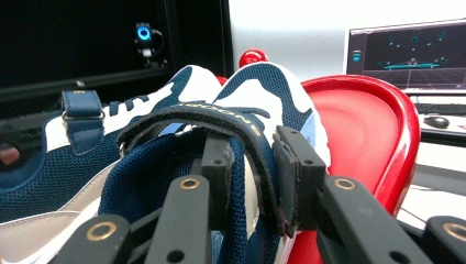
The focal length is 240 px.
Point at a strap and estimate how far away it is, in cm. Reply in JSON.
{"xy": [82, 113], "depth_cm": 15.2}
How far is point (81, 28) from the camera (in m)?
0.99
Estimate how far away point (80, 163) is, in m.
0.15
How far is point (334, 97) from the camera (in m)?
0.22
